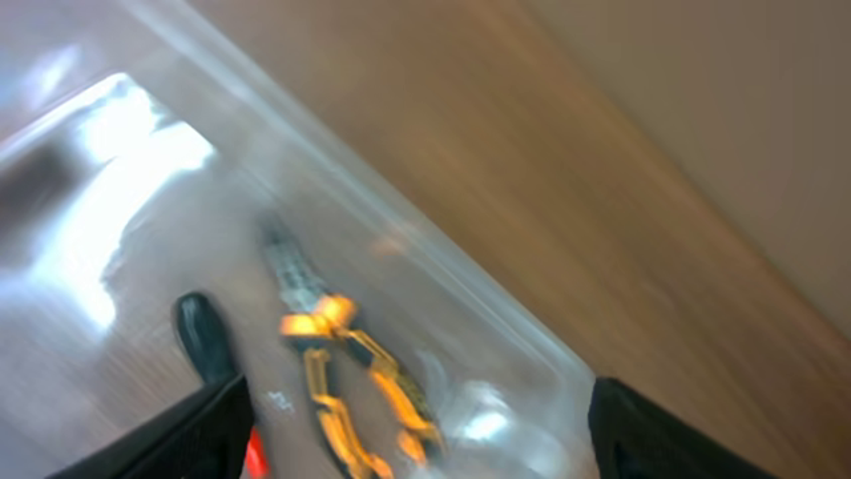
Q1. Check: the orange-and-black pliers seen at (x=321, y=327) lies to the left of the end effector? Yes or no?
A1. yes

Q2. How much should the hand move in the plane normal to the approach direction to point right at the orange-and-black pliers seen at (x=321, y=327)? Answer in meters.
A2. left by 0.057, then down by 0.074

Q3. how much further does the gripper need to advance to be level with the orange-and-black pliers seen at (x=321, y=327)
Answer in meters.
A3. 0.125

